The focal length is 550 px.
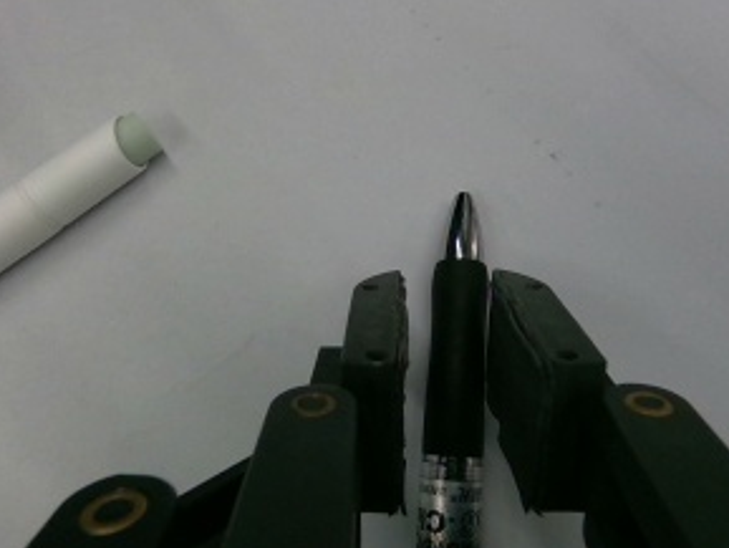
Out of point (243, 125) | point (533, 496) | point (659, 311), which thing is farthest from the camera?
point (243, 125)

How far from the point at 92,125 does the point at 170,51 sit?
2.7cm

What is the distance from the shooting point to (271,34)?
0.140m

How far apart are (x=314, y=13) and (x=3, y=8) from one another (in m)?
0.081

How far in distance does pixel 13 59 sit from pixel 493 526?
6.24 inches

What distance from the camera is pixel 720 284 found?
114mm

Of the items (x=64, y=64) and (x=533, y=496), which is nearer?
(x=533, y=496)

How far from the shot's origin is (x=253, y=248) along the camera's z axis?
0.412 feet

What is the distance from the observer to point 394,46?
13.7 centimetres

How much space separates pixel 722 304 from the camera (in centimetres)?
11.3

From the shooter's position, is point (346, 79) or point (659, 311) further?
point (346, 79)

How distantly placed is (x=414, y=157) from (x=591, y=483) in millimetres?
83

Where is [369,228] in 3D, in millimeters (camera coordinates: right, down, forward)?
(1, -10, 125)

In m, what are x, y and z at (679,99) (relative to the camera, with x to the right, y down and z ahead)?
(0.076, -0.042, 0.127)

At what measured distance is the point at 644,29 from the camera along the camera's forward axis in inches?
5.22

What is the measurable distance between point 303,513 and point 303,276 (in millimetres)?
75

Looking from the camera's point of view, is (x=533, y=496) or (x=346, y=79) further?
(x=346, y=79)

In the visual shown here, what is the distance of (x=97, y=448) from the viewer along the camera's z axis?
0.117m

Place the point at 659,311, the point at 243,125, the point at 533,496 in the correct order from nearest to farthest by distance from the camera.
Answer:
the point at 533,496 → the point at 659,311 → the point at 243,125

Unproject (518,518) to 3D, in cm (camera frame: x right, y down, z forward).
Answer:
(3.0, 4.8, 10.5)

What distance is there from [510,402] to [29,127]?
131mm

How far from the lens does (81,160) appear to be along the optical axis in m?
0.126

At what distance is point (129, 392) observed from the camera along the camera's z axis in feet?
0.391
